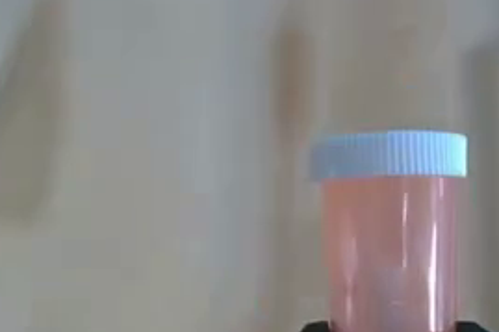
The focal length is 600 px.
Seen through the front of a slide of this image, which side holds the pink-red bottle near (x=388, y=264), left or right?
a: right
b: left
a: right
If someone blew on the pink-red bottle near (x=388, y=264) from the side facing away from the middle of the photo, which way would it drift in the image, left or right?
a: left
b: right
a: left
